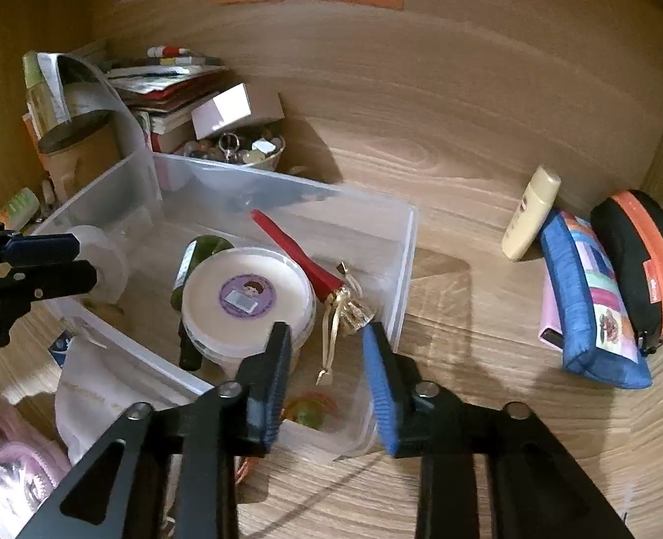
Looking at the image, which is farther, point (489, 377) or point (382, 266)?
point (382, 266)

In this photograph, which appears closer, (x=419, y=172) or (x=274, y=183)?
(x=274, y=183)

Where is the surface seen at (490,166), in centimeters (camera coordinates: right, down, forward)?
(17.0, -10.8, 28.0)

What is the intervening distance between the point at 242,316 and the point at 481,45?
29.8 centimetres

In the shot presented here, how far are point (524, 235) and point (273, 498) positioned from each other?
30.5 centimetres

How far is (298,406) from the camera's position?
0.561 feet

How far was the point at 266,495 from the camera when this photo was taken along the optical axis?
13.4 centimetres

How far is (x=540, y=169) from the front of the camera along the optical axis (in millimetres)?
227

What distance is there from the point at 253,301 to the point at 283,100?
257 mm

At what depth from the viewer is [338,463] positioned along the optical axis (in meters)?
0.152

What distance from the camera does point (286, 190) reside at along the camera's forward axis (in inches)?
8.67

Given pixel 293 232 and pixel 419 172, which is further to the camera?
pixel 419 172

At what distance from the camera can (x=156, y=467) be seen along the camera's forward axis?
0.054 m

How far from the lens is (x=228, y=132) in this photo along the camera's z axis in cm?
27.4

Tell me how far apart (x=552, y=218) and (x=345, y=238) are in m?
0.216

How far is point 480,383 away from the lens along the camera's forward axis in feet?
0.631

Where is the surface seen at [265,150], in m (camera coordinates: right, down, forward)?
(-0.064, -0.116, 0.279)

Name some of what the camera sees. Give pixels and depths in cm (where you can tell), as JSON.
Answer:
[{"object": "dark green bottle", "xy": [192, 259]}, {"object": "round white tub", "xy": [245, 303], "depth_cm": 14.5}, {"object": "white roll", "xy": [102, 259], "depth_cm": 17.4}, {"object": "clear plastic bin", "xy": [404, 265]}, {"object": "cream tube", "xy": [530, 212], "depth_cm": 24.6}]
